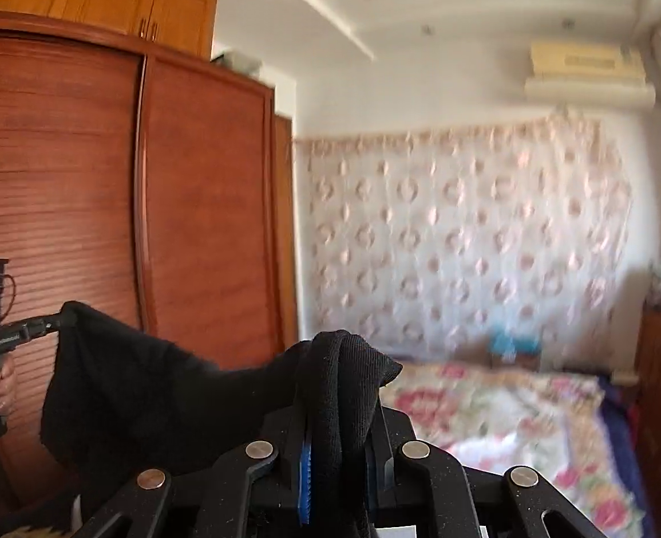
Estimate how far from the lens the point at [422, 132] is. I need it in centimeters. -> 218.0 cm
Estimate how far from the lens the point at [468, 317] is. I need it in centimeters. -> 214.1 cm
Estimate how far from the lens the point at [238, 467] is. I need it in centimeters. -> 6.6 cm
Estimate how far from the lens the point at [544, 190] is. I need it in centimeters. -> 184.6 cm
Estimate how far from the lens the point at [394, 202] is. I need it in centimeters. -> 230.9 cm
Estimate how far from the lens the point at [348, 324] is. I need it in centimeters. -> 253.2 cm
